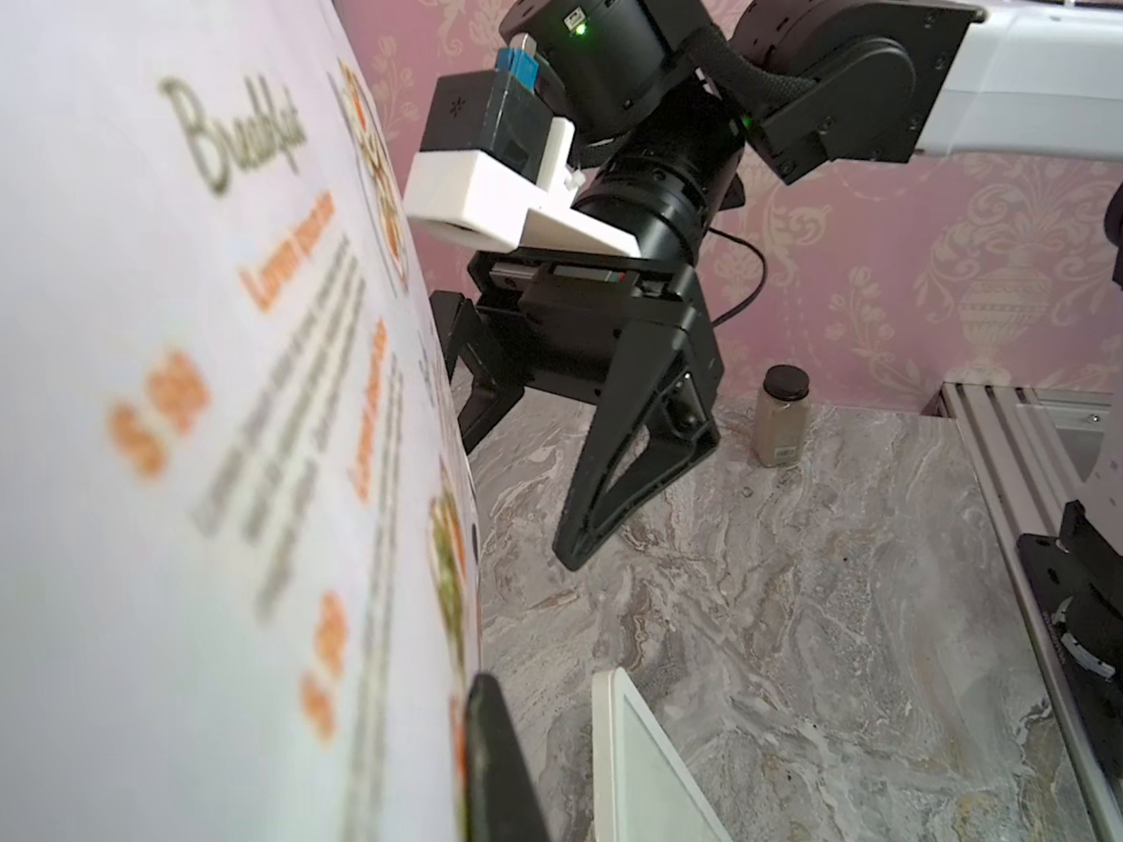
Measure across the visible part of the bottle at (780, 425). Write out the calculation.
Actual span ≈ 11.2 cm
Opposite edges: (775, 466), (788, 365)
Span in pixels = √((788 - 775)² + (466 - 365)²) = 102 px
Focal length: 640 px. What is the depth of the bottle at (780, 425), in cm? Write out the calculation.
Depth = focal length × actual span / span in pixels = 640 × 11.2 / 102 = 70.3 cm
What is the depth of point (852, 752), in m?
0.502
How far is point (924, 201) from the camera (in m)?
0.684
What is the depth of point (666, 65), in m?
0.268
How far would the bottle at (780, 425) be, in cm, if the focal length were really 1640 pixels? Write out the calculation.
Depth = focal length × actual span / span in pixels = 1640 × 11.2 / 102 = 180.1 cm
